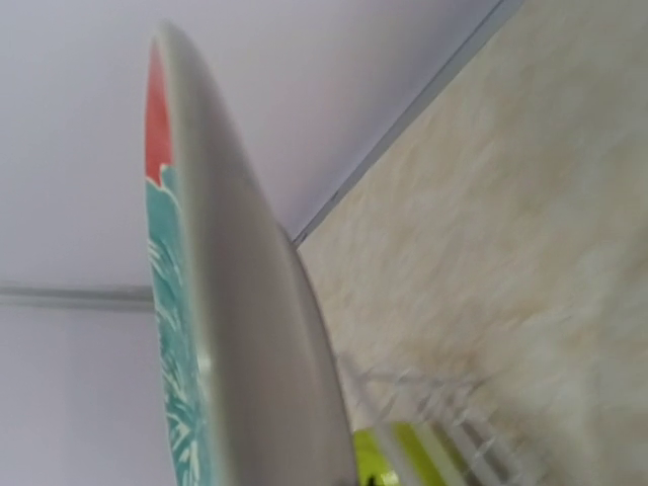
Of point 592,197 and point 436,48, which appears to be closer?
point 592,197

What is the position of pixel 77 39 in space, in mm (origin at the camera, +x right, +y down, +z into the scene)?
(-196, -165, 381)

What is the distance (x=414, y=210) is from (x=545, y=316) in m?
0.178

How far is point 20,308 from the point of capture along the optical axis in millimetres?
817

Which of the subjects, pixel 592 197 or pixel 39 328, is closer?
pixel 592 197

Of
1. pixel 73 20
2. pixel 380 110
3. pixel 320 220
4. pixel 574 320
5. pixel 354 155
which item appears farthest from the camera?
pixel 320 220

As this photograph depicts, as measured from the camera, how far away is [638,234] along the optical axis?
0.864 ft

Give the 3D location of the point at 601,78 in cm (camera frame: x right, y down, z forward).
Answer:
(17.6, -10.3, 28.9)

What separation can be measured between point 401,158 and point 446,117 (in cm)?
7.3

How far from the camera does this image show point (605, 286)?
28.1cm

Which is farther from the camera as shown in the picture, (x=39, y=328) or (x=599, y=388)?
(x=39, y=328)

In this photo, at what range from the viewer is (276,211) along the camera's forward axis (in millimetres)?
696

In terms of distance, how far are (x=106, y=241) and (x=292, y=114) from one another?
36.3 centimetres

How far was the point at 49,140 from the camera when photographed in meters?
0.486

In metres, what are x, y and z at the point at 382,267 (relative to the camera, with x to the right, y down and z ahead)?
(0.064, 0.024, 0.518)

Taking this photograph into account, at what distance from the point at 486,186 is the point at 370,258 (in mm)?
183

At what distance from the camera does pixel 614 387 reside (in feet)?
0.882

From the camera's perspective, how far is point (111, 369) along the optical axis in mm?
847

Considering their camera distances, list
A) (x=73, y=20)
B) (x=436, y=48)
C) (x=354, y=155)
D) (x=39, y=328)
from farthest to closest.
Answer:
(x=39, y=328)
(x=354, y=155)
(x=436, y=48)
(x=73, y=20)

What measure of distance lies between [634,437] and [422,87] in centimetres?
36.0

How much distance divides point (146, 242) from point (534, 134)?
56.6 centimetres

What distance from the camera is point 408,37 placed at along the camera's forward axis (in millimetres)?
432

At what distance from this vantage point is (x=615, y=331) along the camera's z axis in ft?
0.893
